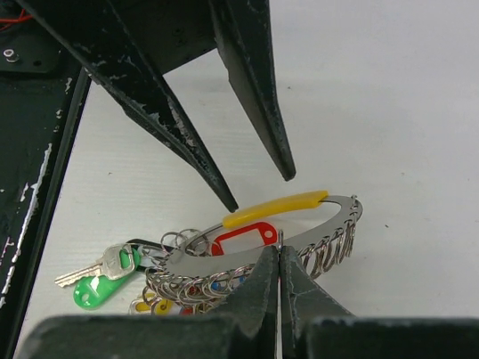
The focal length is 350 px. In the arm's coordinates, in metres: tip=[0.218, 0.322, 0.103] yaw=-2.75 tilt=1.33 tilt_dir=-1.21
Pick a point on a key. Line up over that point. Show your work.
Key: pixel (108, 265)
Where the gripper would land: (265, 298)
Gap right in the image ≈ -0.107 m
Gap up in the image ≈ 0.019 m
Image right, in the arm's axes = (cos(yaw), sin(yaw)) = (cos(-2.75), sin(-2.75)) = (-0.924, -0.382)
Image up, in the arm's axes = (-sin(yaw), cos(yaw)) = (0.382, -0.924)
Move = gap right · image right + gap up · image up = -0.107 · (-0.924, -0.382) + 0.019 · (0.382, -0.924) = (0.106, 0.023) m
Target = tip + move = (0.218, 0.322) + (0.106, 0.023) = (0.324, 0.345) m
Length of the move = √(0.106² + 0.023²) = 0.108 m
Lined up to begin with (within 0.02 m)? 0.108 ≥ 0.02, so no
